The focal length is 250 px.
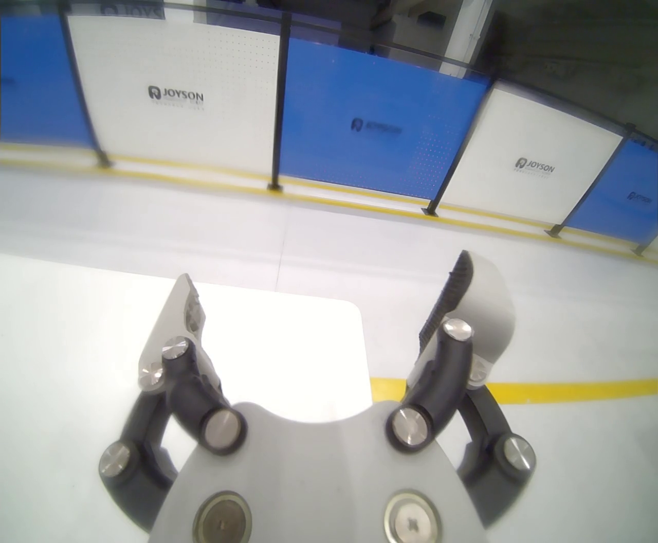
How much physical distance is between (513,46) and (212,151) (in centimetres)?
237.8

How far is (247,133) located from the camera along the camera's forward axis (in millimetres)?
1864

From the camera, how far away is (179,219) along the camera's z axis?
1.594 meters

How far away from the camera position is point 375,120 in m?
1.830

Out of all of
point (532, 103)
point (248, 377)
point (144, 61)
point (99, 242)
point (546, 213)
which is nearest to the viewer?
point (248, 377)

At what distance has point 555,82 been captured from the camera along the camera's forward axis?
1.716m

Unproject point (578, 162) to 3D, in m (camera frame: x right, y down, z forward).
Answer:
(2.263, -0.881, 2.053)

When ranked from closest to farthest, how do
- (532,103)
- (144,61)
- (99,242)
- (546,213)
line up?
(99,242) → (144,61) → (532,103) → (546,213)

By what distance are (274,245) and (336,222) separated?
538 millimetres

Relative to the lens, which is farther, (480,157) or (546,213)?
(546,213)

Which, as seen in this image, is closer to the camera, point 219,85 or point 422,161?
point 219,85

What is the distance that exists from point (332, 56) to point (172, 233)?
1533mm

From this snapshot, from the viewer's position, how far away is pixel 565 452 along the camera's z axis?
0.938m

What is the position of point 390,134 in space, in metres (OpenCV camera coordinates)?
(0.505, -0.983, 1.898)

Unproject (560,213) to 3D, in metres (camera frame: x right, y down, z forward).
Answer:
(2.402, -0.485, 2.404)

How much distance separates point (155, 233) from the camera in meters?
1.467

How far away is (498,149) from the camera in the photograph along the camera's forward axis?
1.982 m

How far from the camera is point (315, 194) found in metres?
2.082

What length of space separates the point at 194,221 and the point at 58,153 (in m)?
1.527

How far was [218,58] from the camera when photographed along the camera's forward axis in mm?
1546

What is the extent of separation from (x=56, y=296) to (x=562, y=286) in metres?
2.631

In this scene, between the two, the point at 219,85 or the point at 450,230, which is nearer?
the point at 219,85

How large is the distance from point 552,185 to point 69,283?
10.600ft
